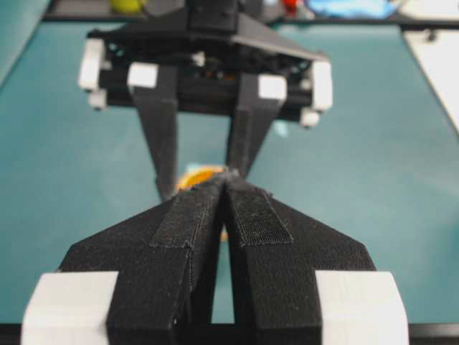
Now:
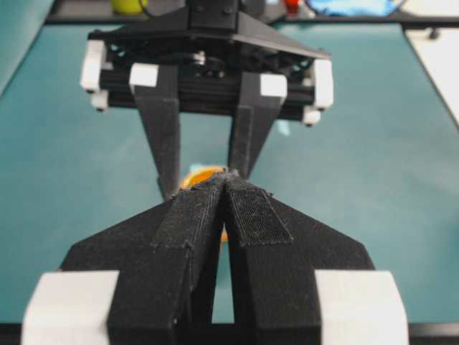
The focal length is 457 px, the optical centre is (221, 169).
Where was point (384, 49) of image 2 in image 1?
[383, 51]
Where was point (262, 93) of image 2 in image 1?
[260, 95]
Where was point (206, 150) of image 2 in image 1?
[204, 150]
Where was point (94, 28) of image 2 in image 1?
[92, 27]
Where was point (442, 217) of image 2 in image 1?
[441, 219]
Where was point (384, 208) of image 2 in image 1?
[383, 209]
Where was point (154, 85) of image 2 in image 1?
[153, 85]
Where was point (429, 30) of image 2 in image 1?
[428, 32]
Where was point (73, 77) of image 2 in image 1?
[71, 76]
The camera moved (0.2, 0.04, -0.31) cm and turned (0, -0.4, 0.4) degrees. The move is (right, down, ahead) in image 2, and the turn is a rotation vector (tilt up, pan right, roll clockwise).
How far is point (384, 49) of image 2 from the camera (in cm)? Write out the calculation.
Match in image 1: (383, 51)
Lens distortion: small
Without the rotation = (383, 51) rotated by (0, 0.4, -0.4) degrees = (386, 50)
Disparity in x = 386 − 384 = 2 px, too small to triangulate
Depth ≈ 85.0 cm
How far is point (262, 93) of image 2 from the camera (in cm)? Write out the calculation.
Match in image 1: (260, 95)
Lens distortion: small
Without the rotation = (260, 95) rotated by (0, 0.4, -0.4) degrees = (263, 95)
Disparity in y = 95 − 93 = 2 px, too small to triangulate
Depth ≈ 25.6 cm
